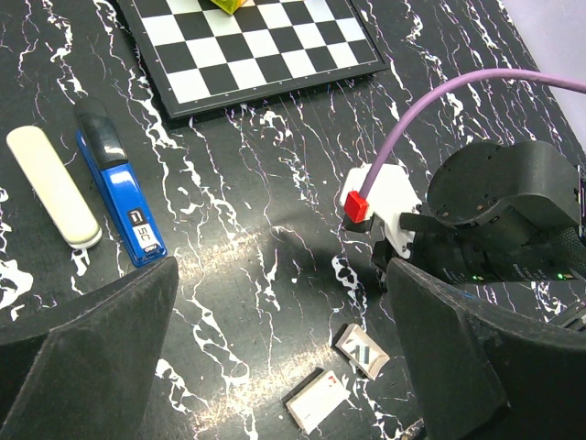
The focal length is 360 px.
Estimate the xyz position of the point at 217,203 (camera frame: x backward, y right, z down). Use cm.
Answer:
(-38.0, -7.3, -2.1)

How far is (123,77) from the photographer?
14.98 inches

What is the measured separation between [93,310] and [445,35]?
686 millimetres

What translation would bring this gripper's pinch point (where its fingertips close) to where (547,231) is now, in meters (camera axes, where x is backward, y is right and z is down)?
(-0.062, 0.158, -0.013)

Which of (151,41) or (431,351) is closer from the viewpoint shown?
(431,351)

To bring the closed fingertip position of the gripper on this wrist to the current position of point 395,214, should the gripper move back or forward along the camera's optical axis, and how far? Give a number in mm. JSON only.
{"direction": "forward", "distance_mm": 141}

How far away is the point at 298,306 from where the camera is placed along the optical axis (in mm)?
381

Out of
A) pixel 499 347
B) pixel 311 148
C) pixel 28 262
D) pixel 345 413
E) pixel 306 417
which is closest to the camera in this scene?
pixel 499 347

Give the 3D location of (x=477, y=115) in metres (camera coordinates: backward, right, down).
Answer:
(-0.569, 0.306, -0.171)

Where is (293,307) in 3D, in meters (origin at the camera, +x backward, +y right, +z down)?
(-0.378, 0.008, 0.089)

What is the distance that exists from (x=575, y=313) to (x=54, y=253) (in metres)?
0.678

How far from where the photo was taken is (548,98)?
65.3cm

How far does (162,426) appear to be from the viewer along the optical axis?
30.8 centimetres

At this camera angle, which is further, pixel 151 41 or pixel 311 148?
pixel 311 148

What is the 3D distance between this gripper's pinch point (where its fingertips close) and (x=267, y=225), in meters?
0.245

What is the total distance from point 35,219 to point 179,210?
4.95 inches

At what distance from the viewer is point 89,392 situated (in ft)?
0.272

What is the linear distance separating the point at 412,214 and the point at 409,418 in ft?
0.796

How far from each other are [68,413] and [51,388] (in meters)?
0.010

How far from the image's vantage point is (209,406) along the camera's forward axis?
32.5cm

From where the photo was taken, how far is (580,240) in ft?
0.662

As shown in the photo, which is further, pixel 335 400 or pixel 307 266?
pixel 307 266

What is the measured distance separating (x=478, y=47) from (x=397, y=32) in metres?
0.175

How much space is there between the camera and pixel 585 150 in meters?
0.650

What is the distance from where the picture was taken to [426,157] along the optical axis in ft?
1.654

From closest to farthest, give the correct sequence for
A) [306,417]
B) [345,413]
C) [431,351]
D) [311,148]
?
[431,351], [306,417], [345,413], [311,148]

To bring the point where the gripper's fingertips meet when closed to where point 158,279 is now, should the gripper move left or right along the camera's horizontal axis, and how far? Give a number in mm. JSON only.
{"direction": "left", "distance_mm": 44}
